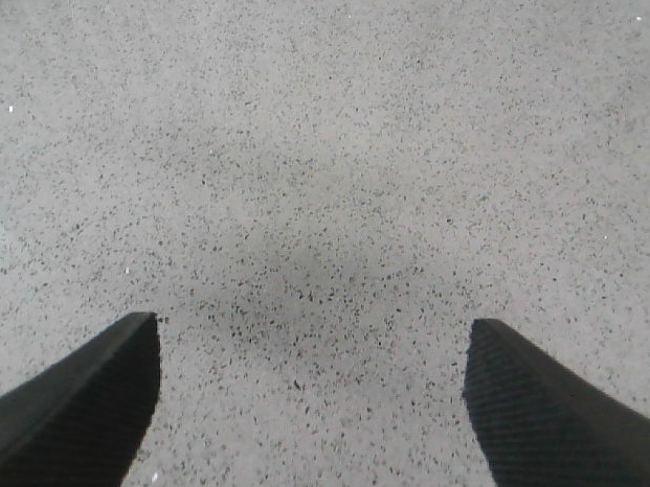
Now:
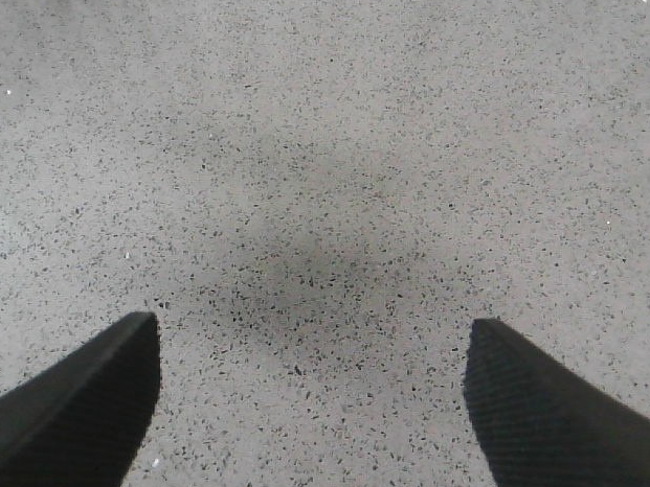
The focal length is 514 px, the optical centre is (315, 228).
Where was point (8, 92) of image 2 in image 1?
[10, 109]
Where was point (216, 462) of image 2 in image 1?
[215, 477]
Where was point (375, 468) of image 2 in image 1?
[374, 483]
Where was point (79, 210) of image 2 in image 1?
[79, 225]
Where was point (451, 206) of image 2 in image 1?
[449, 221]
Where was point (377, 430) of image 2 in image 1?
[376, 444]
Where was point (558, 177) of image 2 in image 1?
[555, 192]
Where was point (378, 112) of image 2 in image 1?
[376, 128]
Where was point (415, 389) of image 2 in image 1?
[414, 403]
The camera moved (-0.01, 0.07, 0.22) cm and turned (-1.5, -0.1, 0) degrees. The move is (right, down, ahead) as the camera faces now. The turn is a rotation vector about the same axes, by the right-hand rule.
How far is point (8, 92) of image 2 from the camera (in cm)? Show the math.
Match in image 1: (10, 109)
Lens distortion: small
With the camera's turn undone = (10, 109) rotated by (1.5, 0.1, 0) degrees = (9, 95)
Shift in y = 95 − 92 = 3 px, too small to triangulate
Depth by eye ≈ 35.3 cm
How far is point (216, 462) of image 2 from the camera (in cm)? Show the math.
Match in image 1: (215, 477)
Lens distortion: small
With the camera's turn undone = (215, 477) rotated by (1.5, 0.1, 0) degrees = (217, 461)
Shift in x = 217 − 216 = 1 px, too small to triangulate
Depth by eye ≈ 26.0 cm
